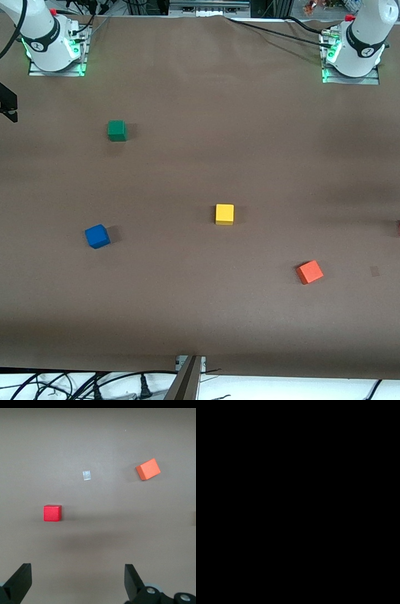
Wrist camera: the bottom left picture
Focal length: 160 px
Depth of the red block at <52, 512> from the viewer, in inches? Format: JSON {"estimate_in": 19.4}
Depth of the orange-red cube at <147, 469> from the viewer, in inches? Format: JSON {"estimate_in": 18.8}
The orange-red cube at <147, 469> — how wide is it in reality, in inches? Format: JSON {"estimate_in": 2.5}
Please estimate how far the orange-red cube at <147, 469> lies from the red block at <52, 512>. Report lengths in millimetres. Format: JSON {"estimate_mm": 321}
